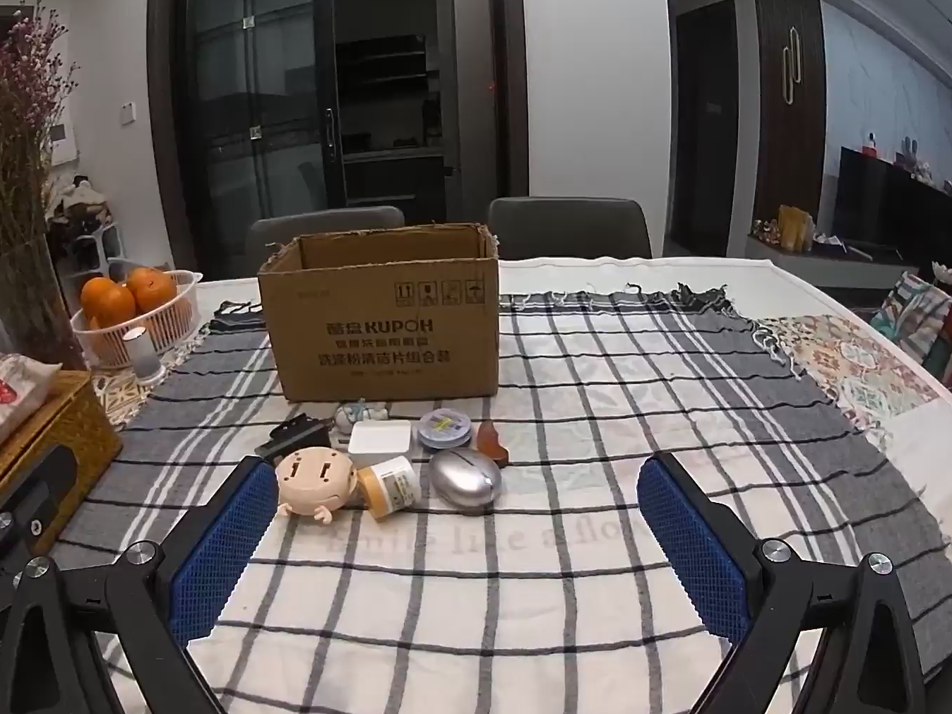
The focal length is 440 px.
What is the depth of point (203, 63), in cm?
137.1
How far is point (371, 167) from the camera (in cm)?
339.1
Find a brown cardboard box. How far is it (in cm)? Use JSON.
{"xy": [369, 314], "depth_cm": 40.5}
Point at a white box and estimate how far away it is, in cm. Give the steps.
Location: (377, 441)
Edge pixels: (348, 444), (411, 443)
Span in the image = √((411 - 348)² + (444 - 443)²) = 63 px
Real span ≈ 5.6 cm
Distance = focal length · real span / span in the image = 440 · 5.6 / 63 = 39.1 cm
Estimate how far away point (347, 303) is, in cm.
39.9
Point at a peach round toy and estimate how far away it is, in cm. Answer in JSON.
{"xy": [314, 477], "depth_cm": 31.3}
